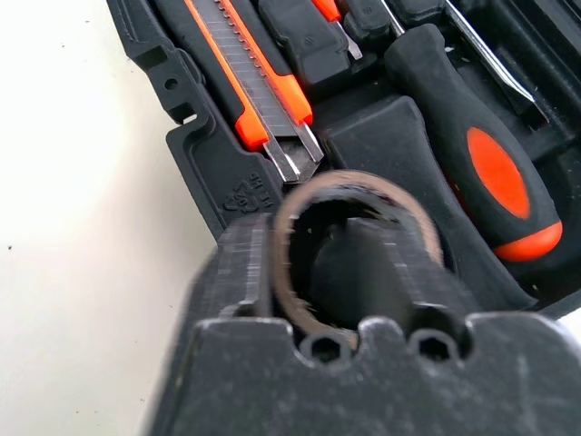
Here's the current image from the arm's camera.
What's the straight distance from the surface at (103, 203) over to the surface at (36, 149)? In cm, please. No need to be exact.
My estimate is 4cm.

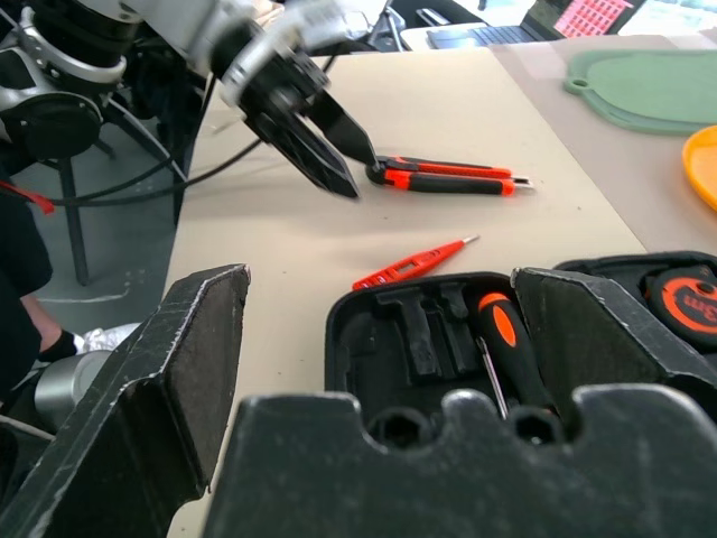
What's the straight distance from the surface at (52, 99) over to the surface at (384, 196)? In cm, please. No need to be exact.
My estimate is 27cm.

